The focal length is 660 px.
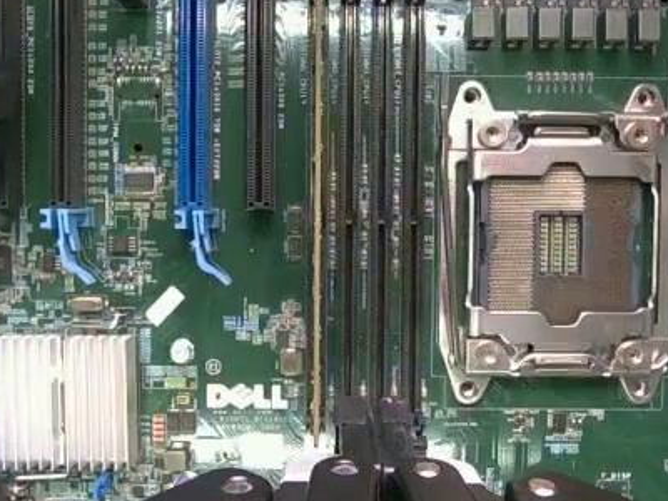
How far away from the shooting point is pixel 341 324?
0.213 metres

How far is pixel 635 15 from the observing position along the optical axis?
207 mm

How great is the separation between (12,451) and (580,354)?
7.23 inches

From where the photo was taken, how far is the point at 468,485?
110mm

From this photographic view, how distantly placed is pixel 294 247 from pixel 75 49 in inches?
3.74

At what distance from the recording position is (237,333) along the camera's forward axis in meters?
0.216

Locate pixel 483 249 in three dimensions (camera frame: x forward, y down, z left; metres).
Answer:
(0.212, 0.000, -0.048)

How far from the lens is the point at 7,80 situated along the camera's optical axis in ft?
0.623

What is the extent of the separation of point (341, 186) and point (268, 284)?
40 millimetres

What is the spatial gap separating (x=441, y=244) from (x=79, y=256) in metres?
0.118

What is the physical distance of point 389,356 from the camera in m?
0.214

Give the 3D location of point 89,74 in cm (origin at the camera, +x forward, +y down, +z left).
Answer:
(21.0, -5.7, 7.9)

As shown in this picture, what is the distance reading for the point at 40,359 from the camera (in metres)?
0.207

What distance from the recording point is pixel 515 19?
20.4 cm

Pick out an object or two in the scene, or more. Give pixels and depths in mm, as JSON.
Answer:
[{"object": "ram", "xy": [319, 206], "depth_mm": 211}]
